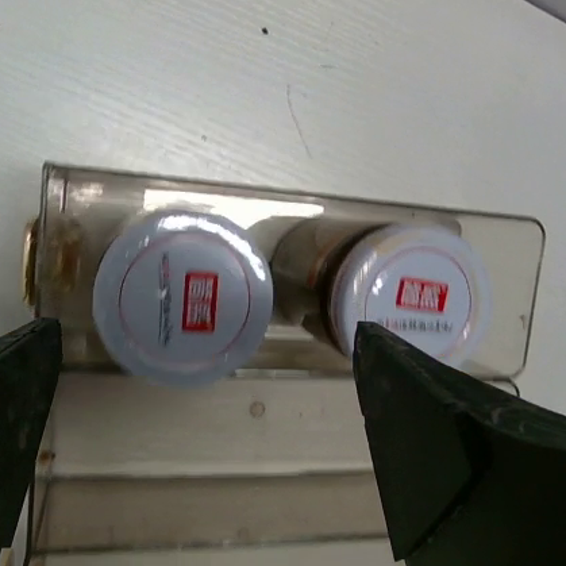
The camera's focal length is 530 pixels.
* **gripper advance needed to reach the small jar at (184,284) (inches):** 1.1
